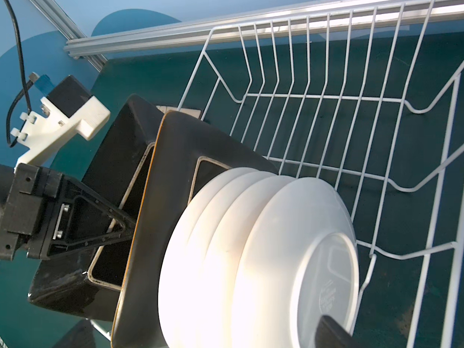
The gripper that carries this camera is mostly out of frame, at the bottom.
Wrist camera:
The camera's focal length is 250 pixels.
> Tell me the end-effector-frame translation to the rack at (343, 98). In cm, please.
21.5 cm right, 3.6 cm up, 33.3 cm forward
> Does the TCP fall short of the leaning black plate at (65, 288) after 7 cm along its heading? Write 1 for yes and 0 for no.
1
> For alignment with the leaning black plate at (65, 288), what lateral step should the arm take? In cm, please.
12.6 cm left
